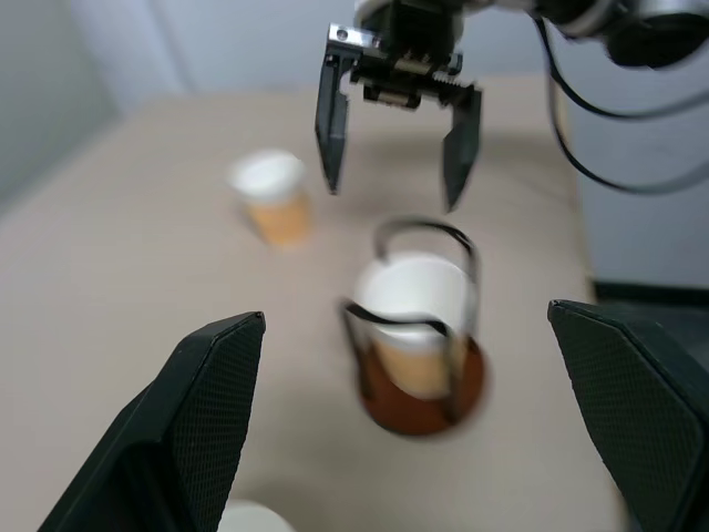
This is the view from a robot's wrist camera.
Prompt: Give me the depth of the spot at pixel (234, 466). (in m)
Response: 0.082 meters

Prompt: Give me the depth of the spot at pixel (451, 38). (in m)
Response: 0.262 meters

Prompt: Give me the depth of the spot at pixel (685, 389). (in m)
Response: 0.062 meters

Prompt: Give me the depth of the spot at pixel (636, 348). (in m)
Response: 0.073 meters

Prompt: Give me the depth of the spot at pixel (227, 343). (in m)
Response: 0.081 meters

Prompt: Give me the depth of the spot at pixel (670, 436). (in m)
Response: 0.064 meters

